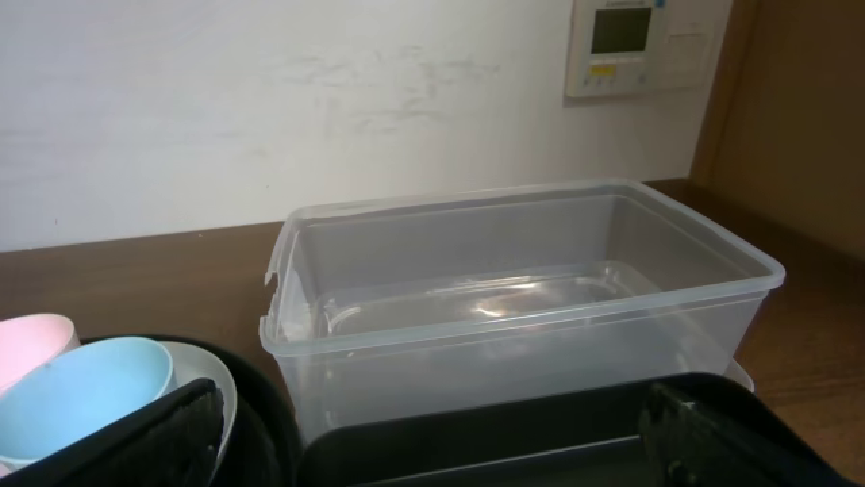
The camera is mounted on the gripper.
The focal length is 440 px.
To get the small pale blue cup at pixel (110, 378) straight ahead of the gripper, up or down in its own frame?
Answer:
down
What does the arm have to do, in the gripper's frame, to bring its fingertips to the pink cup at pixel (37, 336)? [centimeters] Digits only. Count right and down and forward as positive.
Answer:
(-23.9, 9.0, 14.3)
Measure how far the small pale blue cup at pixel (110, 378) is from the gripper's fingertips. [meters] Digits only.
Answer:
0.236
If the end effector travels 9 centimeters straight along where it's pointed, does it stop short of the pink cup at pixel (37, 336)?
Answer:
yes
